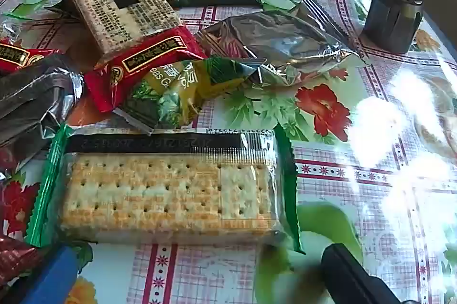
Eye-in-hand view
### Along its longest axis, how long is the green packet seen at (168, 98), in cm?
The length of the green packet seen at (168, 98) is about 5.2 centimeters.

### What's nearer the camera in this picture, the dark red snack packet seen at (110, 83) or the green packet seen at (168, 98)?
Comparing the dark red snack packet seen at (110, 83) and the green packet seen at (168, 98), the smaller distance from the camera belongs to the green packet.

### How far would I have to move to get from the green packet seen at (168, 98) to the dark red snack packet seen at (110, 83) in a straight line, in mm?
The vector from the green packet seen at (168, 98) to the dark red snack packet seen at (110, 83) has a length of 53 millimeters.

